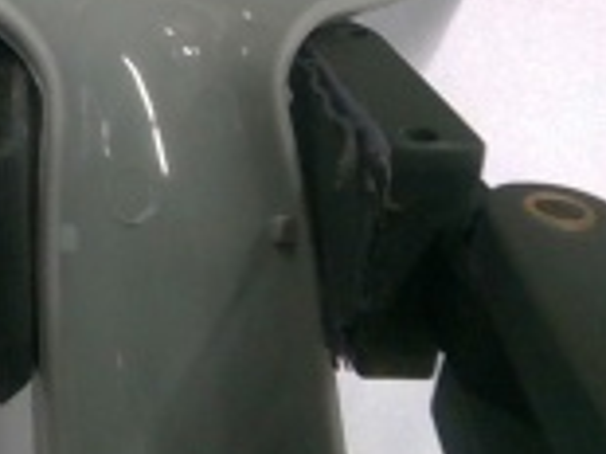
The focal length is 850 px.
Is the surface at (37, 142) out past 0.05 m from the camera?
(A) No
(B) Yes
(B)
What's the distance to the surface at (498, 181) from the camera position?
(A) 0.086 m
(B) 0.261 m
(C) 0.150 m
(C)
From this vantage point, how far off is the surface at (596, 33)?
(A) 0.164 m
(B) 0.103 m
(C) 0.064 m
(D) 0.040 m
(A)
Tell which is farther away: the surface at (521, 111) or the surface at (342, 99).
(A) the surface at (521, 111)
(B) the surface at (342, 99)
(A)
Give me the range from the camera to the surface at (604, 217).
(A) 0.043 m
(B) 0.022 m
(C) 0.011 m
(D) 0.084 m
(D)
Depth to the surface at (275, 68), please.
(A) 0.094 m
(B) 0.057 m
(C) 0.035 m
(A)
